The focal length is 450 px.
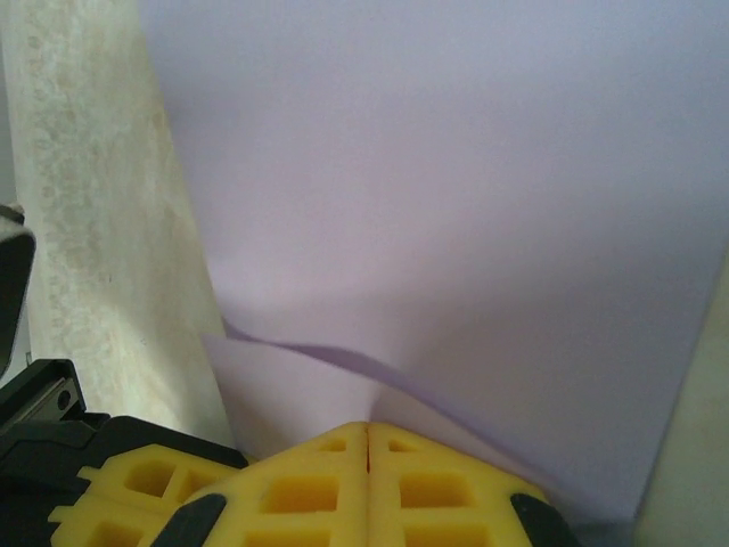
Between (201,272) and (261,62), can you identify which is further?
(201,272)

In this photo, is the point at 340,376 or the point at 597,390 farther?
the point at 340,376

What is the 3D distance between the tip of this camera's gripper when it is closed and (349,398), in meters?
0.01

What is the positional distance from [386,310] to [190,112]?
0.11 metres

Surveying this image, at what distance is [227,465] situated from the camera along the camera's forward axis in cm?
12.1

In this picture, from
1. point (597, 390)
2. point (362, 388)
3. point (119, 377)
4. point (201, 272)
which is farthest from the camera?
point (119, 377)

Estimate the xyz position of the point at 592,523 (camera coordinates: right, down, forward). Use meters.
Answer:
(0.033, 0.036, 0.065)

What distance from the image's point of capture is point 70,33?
26.1 centimetres

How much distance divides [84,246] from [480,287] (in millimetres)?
291

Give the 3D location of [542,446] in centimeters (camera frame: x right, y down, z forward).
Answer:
(2.8, 2.6, 6.9)

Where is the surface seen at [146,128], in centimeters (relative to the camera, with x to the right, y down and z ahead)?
(-9.1, -6.2, 18.4)

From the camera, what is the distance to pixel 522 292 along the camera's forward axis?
69 mm

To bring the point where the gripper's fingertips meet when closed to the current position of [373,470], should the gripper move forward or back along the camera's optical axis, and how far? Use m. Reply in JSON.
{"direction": "back", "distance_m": 0.022}

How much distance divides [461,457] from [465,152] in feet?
0.17

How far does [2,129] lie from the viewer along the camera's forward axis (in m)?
0.53

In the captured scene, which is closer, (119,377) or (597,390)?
(597,390)

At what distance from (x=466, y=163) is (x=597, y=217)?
23 mm

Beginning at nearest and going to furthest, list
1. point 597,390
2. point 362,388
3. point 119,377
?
point 597,390 < point 362,388 < point 119,377

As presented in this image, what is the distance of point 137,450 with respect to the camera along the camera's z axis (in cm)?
11.4

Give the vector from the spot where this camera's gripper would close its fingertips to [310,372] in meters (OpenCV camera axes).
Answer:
(-0.014, -0.012, 0.020)

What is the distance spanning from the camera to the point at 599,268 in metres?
0.06

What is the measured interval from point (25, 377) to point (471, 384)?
13.3 cm

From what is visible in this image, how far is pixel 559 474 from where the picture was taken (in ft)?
0.22

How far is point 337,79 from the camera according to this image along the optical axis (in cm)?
9.5

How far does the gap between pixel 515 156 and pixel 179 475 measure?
0.11m

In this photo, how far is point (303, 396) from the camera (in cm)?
11.6

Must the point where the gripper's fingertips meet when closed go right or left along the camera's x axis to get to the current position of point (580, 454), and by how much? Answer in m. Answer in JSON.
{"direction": "right", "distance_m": 0.031}
